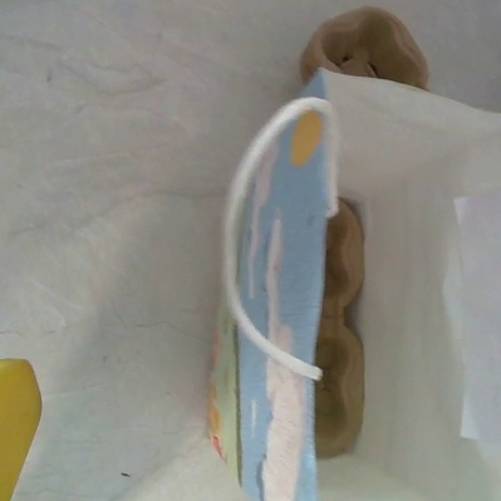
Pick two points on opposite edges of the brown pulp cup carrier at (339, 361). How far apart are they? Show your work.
Actual size ≈ 20.8 cm
Edge pixels: (339, 200), (339, 453)
Apparent size = 453 − 200 = 253 px
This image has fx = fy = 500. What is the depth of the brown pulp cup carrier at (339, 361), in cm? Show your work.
Depth = focal length × actual size ÷ apparent size = 500 × 20.8 ÷ 253 = 41.1 cm
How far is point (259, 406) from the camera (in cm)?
26.0
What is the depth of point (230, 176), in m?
0.483
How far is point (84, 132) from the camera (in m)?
0.456
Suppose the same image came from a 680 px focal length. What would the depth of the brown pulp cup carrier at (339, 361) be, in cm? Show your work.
Depth = focal length × actual size ÷ apparent size = 680 × 20.8 ÷ 253 = 55.9 cm
